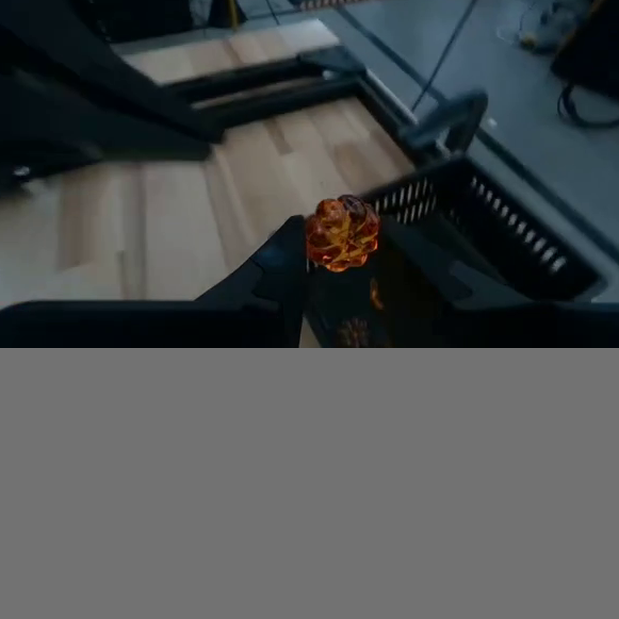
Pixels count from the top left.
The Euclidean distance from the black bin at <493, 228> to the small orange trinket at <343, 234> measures 7.3 inches.
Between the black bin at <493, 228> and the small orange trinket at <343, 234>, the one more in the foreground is the small orange trinket.
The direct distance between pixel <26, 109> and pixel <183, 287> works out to 6.7 inches.
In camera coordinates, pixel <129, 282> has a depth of 9.3 inches.
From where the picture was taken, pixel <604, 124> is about 63.0 inches away.
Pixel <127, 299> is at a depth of 9.0 inches.
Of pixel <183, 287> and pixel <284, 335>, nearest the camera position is pixel <284, 335>.
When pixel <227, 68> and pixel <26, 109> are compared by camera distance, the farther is pixel <227, 68>.
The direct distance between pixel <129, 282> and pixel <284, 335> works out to 8.5 inches.
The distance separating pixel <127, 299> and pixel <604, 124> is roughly 80.4 inches.
